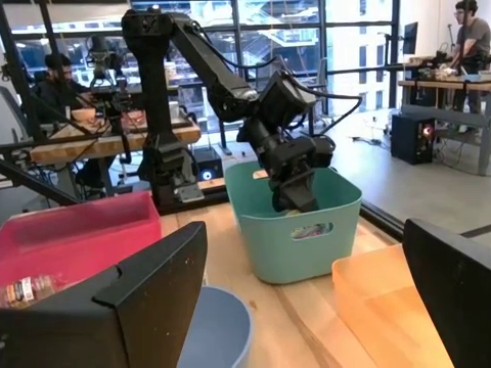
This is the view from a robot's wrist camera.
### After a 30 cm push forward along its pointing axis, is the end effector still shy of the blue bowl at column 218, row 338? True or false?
False.

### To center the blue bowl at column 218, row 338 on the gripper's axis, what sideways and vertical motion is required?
8.1 cm left / 23.7 cm down.

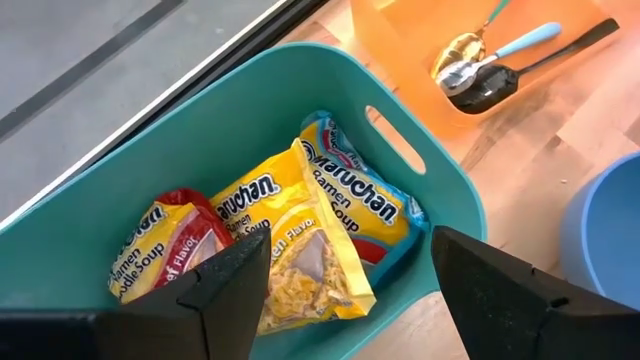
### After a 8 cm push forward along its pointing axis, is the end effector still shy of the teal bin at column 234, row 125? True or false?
True.

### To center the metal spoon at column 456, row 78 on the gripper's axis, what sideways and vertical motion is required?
12.0 cm right / 4.4 cm up.

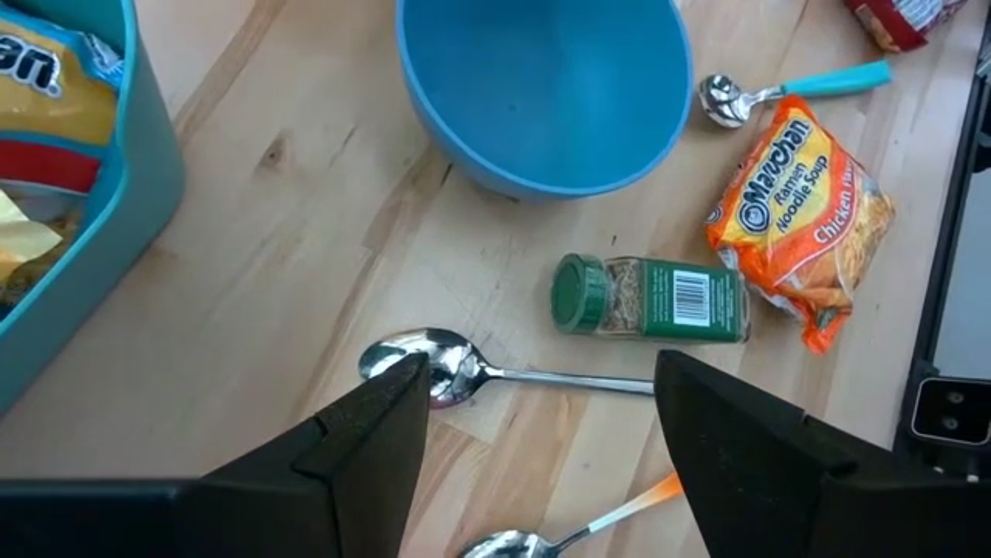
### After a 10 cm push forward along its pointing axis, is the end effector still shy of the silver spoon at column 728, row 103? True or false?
True.

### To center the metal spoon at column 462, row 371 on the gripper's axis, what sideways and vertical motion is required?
3.0 cm left / 7.8 cm down.

